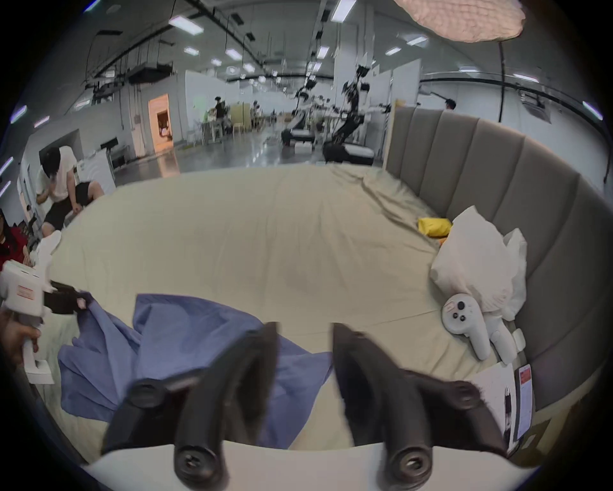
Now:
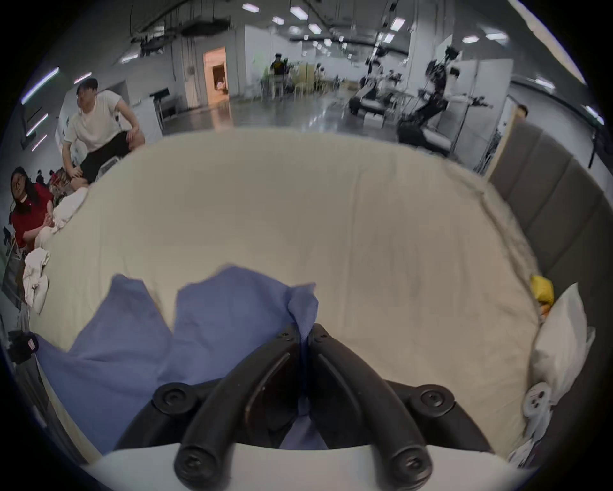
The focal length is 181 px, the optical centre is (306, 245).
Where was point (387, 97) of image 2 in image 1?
[319, 122]
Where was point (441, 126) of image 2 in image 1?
[368, 138]
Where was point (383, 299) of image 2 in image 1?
[251, 250]
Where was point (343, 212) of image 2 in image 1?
[235, 214]
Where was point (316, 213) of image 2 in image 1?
[219, 217]
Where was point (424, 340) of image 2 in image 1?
[280, 267]
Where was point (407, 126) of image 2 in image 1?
[330, 146]
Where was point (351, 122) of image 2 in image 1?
[286, 153]
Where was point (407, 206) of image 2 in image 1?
[283, 201]
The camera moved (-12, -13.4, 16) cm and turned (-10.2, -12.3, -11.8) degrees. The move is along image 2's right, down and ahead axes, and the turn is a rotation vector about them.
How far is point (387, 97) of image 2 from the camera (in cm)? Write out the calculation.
In image 1: (319, 122)
Lens distortion: too large to triangulate
Estimated depth: about 248.3 cm
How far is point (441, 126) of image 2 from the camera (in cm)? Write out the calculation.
In image 1: (368, 138)
Lens distortion: too large to triangulate
Estimated depth: about 224.4 cm
